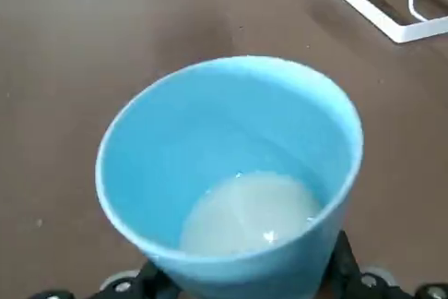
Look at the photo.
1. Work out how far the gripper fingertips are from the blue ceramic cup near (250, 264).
0.078 meters.
